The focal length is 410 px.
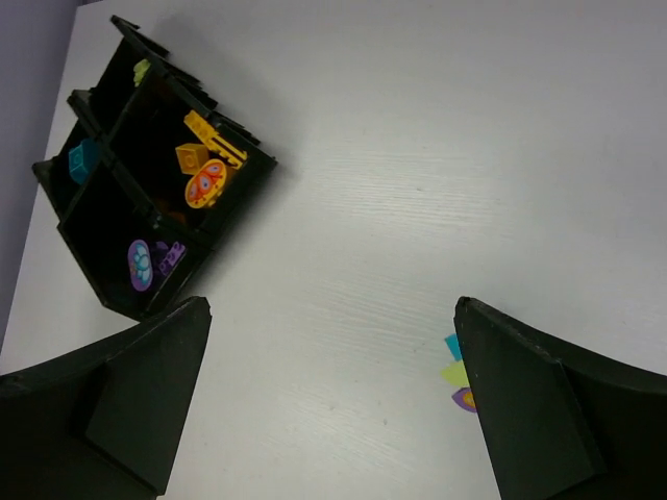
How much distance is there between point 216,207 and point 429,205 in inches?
8.53

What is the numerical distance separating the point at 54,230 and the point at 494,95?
677 mm

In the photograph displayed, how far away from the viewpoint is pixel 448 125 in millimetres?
361

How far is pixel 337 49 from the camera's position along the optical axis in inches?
16.96

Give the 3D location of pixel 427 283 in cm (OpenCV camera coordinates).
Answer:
(8.4, 3.0, 35.2)

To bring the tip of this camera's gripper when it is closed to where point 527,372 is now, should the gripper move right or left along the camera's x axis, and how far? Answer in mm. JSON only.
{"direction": "right", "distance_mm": 45}

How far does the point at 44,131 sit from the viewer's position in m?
0.739

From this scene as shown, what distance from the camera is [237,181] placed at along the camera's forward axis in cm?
42.0

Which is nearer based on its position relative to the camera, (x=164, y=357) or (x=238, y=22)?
(x=164, y=357)

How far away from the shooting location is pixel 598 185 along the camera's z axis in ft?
0.980

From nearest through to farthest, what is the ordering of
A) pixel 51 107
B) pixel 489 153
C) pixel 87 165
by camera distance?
pixel 489 153
pixel 87 165
pixel 51 107

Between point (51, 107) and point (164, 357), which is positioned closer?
point (164, 357)

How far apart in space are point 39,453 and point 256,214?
0.398 metres

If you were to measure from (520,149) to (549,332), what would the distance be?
0.145 meters

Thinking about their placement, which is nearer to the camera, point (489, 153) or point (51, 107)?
point (489, 153)

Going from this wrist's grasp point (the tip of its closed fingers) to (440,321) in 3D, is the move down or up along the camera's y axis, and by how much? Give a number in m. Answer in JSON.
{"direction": "down", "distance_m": 0.040}

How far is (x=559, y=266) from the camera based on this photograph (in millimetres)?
305

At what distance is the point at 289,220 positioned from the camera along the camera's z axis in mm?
434

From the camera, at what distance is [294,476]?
1.286 feet

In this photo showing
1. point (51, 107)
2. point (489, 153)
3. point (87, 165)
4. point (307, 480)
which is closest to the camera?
point (489, 153)

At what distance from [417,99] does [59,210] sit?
45.5cm

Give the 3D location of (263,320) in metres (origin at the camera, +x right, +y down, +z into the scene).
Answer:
(-0.070, 0.076, 0.433)

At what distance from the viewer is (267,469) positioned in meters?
0.408

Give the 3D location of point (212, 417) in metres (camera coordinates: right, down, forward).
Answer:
(-0.130, 0.187, 0.451)

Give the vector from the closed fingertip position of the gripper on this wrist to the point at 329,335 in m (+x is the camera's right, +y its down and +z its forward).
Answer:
(0.000, 0.063, 0.243)

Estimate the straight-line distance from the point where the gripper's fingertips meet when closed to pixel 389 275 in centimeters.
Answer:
22.8

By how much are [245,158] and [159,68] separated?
140 millimetres
